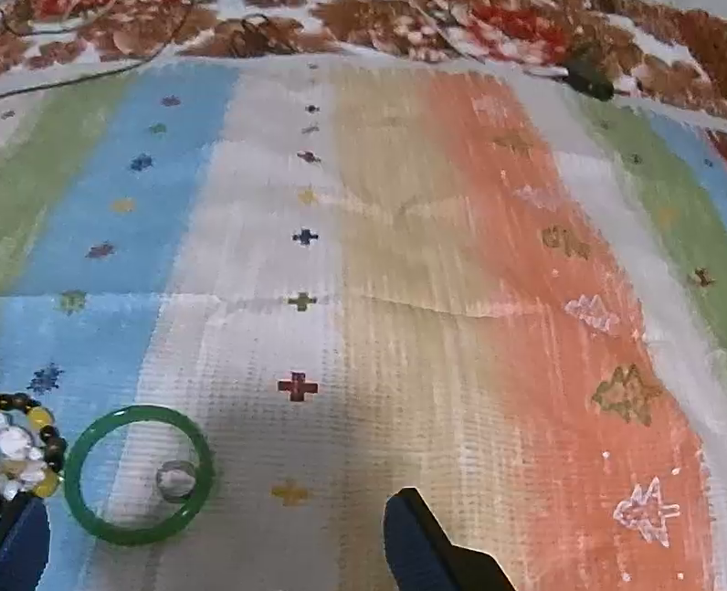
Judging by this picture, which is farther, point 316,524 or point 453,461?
point 453,461

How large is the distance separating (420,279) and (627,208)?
0.775 ft

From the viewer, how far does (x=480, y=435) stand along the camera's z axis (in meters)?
0.27

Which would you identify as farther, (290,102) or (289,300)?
(290,102)

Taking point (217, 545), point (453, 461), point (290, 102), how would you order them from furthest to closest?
1. point (290, 102)
2. point (453, 461)
3. point (217, 545)

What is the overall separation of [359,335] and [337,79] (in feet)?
1.24

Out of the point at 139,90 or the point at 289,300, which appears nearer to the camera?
the point at 289,300

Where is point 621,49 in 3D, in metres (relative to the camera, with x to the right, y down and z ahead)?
(0.396, -0.360, 0.708)

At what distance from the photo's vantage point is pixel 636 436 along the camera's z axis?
28.1cm

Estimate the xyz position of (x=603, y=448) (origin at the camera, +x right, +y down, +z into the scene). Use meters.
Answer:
(0.132, 0.075, 0.273)

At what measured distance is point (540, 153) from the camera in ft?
1.62

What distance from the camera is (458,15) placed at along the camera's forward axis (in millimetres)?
718

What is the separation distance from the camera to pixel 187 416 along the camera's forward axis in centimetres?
26.2

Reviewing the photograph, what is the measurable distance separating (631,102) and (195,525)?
2.295ft

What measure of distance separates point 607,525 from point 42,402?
30.1cm

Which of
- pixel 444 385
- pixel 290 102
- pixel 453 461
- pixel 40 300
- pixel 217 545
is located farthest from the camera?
pixel 290 102

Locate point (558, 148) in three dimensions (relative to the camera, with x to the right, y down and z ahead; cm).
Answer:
(19.3, -14.2, 51.0)

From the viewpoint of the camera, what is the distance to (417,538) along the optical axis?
94mm

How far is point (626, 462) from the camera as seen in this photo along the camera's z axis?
269 mm

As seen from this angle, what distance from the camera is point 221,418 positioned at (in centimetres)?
26.3

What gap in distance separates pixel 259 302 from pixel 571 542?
0.699ft

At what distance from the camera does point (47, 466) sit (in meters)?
0.23

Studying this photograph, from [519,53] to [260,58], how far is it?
0.34 m
